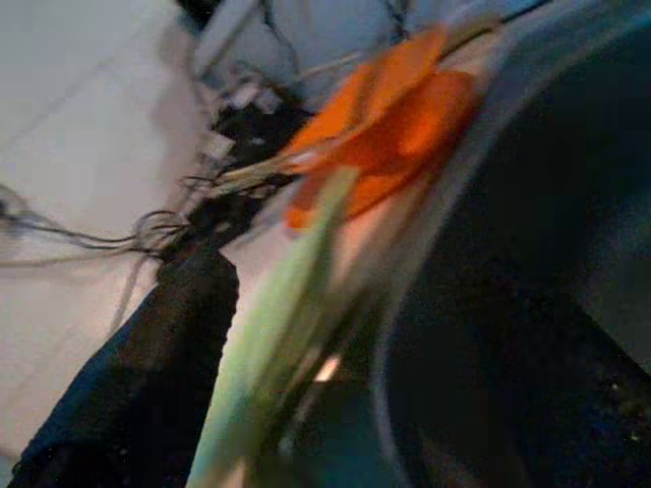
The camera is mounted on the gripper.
Question: Report the depth value at the spot at pixel column 295, row 72. Use centimeters.
Answer: 68.1 centimeters

Question: Depth of the spot at pixel column 519, row 16 from the viewer in centimeters?
Answer: 40.4 centimeters

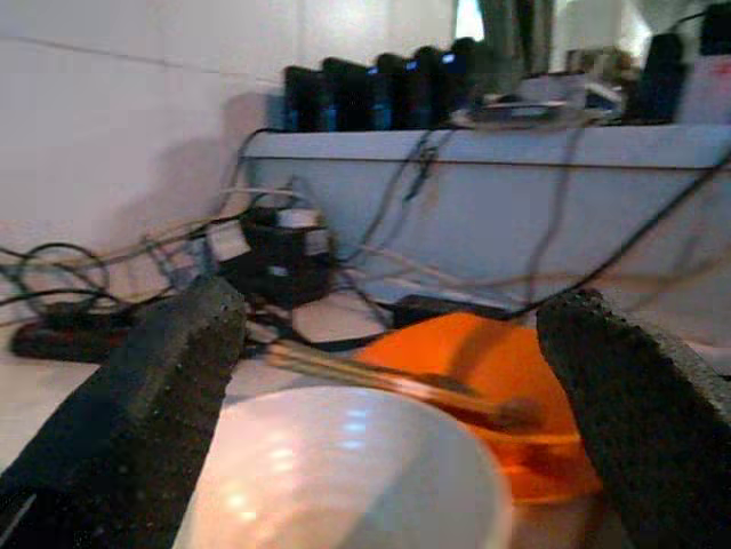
Question: Report the depth value at the spot at pixel column 316, row 468. Use centimeters.
Answer: 26.5 centimeters

Question: Depth of the spot at pixel column 719, row 343 from the viewer in centimeters?
Answer: 41.2 centimeters

